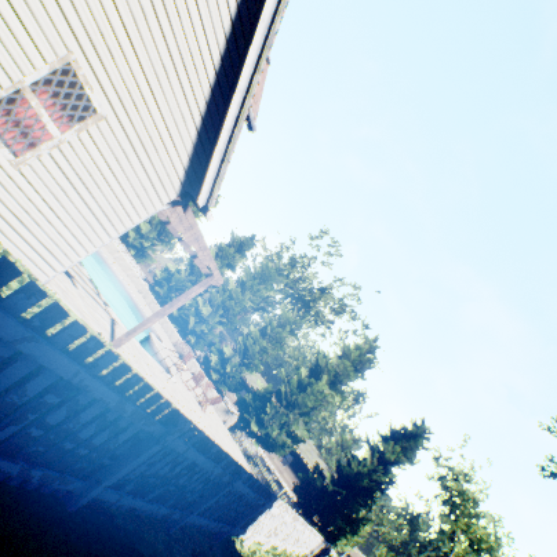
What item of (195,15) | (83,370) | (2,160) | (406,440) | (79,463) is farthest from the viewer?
(406,440)

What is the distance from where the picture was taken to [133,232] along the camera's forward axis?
41923mm

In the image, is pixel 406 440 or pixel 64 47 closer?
pixel 64 47

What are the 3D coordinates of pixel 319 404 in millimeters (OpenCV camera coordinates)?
(3055, 10061, 34950)

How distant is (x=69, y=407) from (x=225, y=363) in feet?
111

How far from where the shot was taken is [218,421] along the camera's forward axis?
27818 mm

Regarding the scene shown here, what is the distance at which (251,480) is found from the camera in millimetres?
6825

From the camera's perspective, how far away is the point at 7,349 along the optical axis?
7.21 ft

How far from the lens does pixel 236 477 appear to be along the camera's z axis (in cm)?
605

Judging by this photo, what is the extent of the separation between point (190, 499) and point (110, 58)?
20.3 feet

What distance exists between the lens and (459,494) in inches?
1712

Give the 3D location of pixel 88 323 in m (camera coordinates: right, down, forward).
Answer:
(-4.27, 1.02, 9.47)

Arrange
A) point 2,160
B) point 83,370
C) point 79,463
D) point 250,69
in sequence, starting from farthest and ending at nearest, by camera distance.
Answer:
1. point 250,69
2. point 2,160
3. point 79,463
4. point 83,370

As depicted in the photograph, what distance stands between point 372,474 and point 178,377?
17.4m

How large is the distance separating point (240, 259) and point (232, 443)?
19626 millimetres

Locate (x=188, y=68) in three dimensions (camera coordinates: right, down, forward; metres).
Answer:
(-1.45, -3.28, 6.97)

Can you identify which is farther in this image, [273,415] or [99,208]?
[273,415]

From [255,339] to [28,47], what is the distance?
3196cm

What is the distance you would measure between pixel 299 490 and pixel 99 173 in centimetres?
2932

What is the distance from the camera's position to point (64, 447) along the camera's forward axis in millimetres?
3103

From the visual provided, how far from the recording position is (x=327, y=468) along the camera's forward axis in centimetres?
5450

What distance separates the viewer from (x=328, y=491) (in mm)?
31058

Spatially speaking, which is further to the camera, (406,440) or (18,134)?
(406,440)
